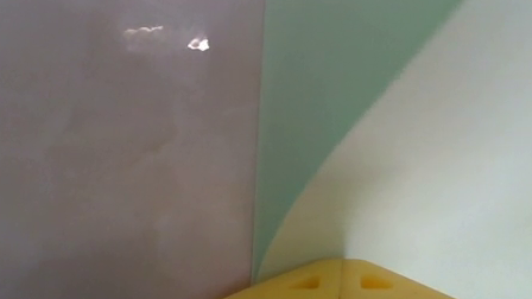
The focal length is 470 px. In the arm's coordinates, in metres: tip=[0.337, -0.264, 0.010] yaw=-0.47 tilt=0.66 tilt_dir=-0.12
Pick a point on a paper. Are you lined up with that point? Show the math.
Paper: pixel (439, 190)
Going straight down, the gripper lands at: (339, 282)
Offset right in the image ~ 0.025 m
Offset up in the image ~ 0.015 m
Image right, in the arm's axes = (cos(yaw), sin(yaw)) = (cos(-0.47), sin(-0.47)) = (0.892, -0.453)
Image up, in the arm's axes = (-sin(yaw), cos(yaw)) = (0.453, 0.892)
Move = offset right * image right + offset up * image up = 0.025 * (0.892, -0.453) + 0.015 * (0.453, 0.892) = (0.029, 0.002) m
Goal = tip + move = (0.337, -0.264) + (0.029, 0.002) = (0.366, -0.262) m
Distance to move = sqrt(0.029**2 + 0.002**2) = 0.029 m
Lined up (within 0.02 m)? 0.029 >= 0.02, so no
